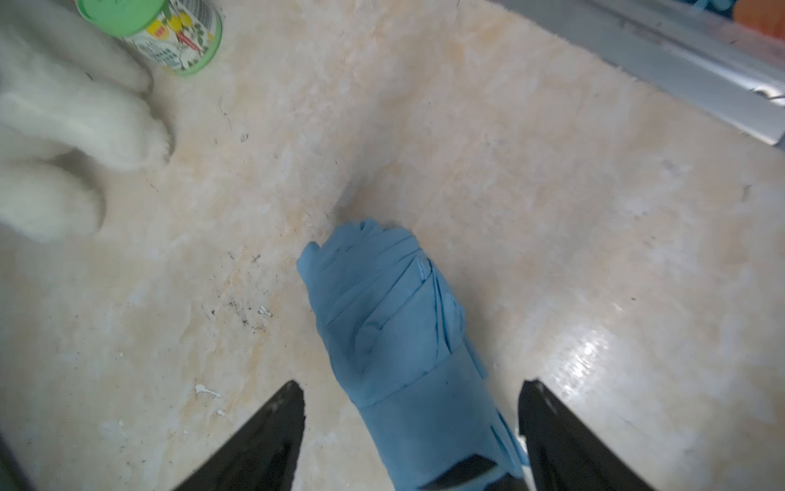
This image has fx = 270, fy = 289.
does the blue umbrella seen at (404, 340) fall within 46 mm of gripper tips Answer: yes
